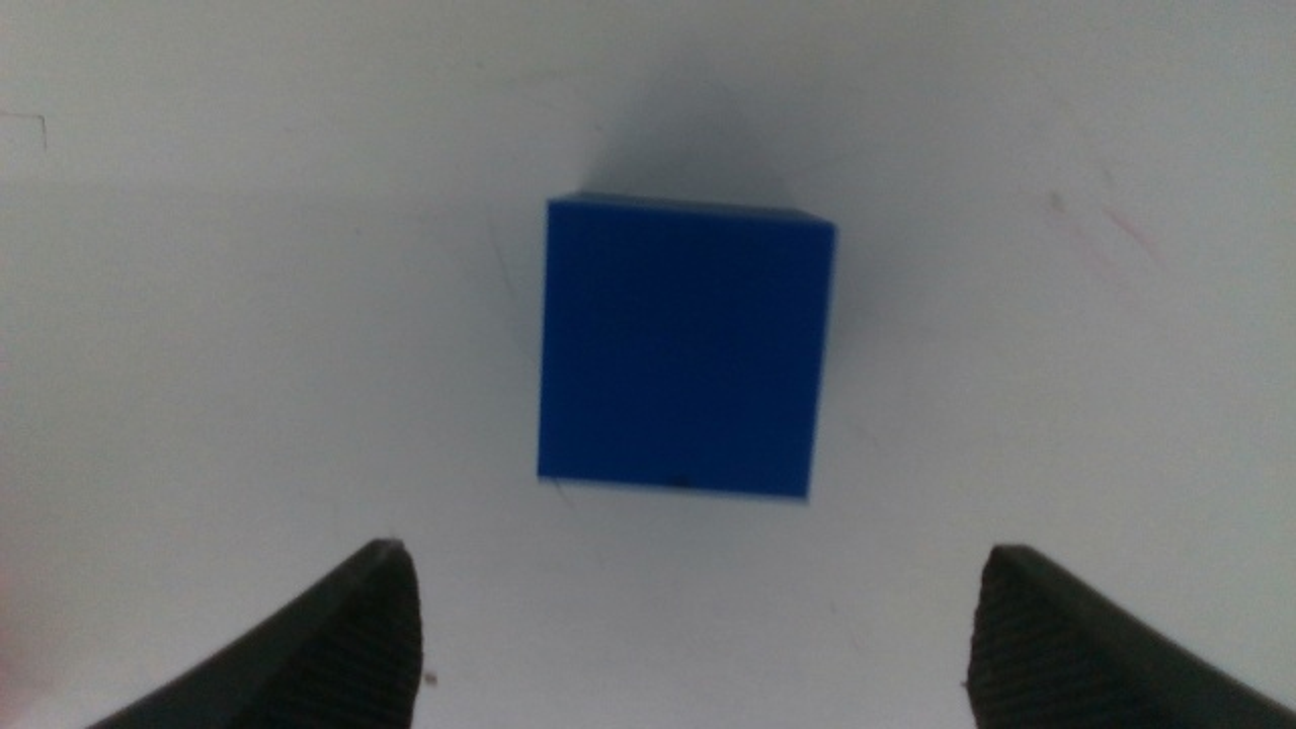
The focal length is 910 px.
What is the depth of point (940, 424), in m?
0.212
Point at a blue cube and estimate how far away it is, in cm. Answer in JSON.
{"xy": [685, 284], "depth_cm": 15.7}
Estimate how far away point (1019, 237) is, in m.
0.204
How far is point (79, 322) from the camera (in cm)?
21.1
